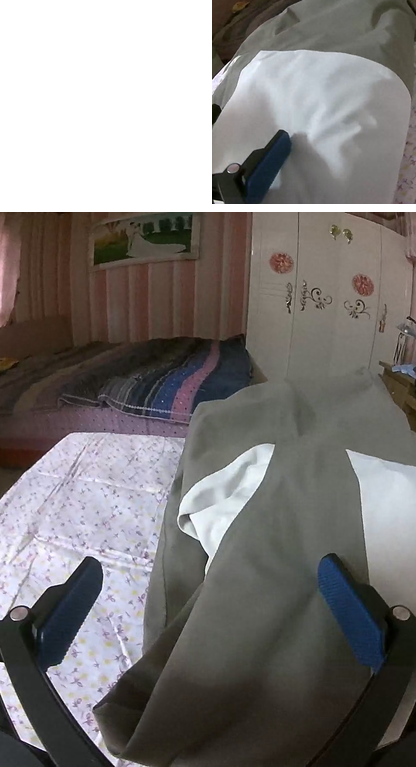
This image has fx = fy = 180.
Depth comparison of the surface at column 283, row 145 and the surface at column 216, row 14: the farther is the surface at column 216, row 14.
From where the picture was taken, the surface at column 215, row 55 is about 6 feet away.
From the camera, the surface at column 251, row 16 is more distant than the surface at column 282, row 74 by 5 feet.
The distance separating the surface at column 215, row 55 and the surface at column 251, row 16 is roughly 2 feet.
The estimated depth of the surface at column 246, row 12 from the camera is 7 feet.
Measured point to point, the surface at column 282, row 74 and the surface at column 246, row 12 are 8 feet apart.
